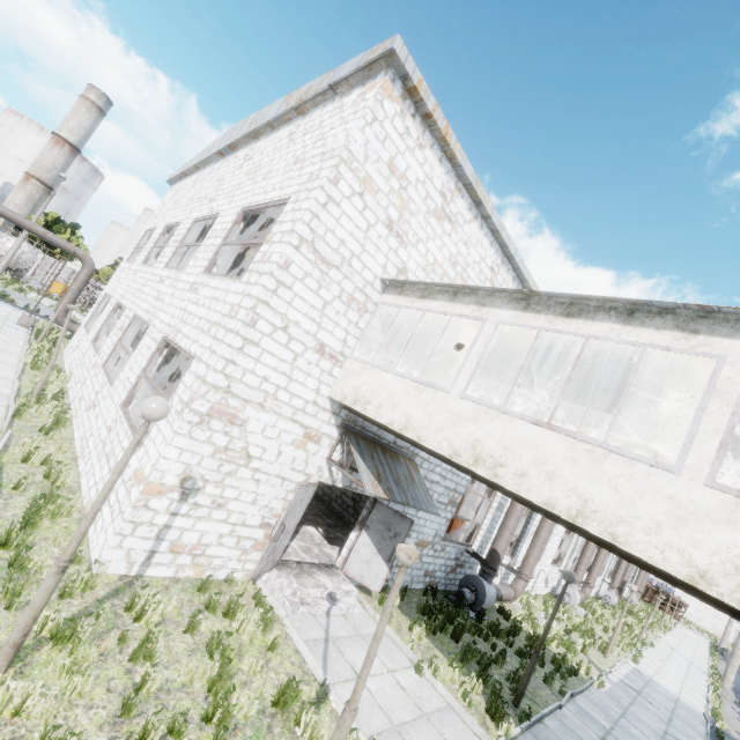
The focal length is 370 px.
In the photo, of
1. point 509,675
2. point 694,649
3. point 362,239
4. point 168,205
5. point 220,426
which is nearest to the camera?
point 220,426

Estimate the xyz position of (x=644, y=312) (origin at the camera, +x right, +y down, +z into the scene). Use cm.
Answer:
(374, -78, 504)

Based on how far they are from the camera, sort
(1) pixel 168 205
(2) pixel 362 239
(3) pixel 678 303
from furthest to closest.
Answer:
1. (1) pixel 168 205
2. (2) pixel 362 239
3. (3) pixel 678 303

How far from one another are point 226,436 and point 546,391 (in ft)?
24.1

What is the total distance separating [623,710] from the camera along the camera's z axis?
12.1 metres

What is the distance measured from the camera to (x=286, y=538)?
850 cm

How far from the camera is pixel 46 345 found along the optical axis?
59.1 feet

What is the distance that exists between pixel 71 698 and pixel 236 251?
77.1ft

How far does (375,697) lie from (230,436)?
18.2 ft

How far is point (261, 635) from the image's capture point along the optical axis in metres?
6.90

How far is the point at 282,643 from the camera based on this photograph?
697 cm

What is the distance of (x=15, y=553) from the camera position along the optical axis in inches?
218

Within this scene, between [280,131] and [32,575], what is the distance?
38.7ft

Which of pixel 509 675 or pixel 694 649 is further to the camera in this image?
pixel 694 649

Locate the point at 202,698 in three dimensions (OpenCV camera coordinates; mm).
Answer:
(-2309, 4546, 5113)

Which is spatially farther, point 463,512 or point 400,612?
point 463,512

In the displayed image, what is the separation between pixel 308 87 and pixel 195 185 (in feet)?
28.0

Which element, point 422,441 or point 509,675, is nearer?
point 422,441

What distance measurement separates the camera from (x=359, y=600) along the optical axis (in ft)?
32.9

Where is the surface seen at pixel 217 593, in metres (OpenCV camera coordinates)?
(-2.79, 4.10, 6.78)

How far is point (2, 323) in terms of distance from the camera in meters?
19.3

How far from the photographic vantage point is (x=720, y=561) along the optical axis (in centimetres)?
364

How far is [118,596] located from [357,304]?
6.90m
